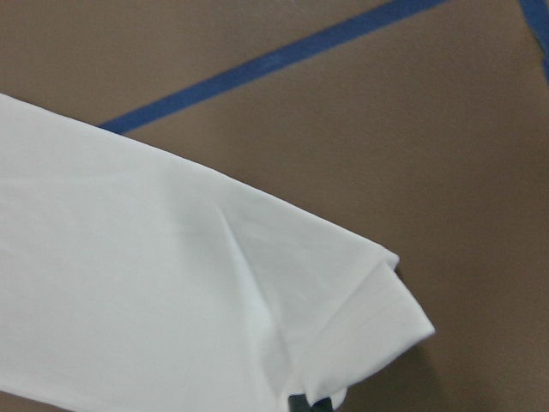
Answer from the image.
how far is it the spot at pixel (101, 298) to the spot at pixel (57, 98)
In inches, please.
4.7 inches
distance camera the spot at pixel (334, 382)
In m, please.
0.164 metres
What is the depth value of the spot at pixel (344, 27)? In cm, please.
19.8 centimetres
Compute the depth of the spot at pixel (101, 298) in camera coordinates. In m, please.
0.231 metres
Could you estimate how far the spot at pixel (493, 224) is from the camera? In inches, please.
7.4 inches
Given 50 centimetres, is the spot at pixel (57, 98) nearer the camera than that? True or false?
true
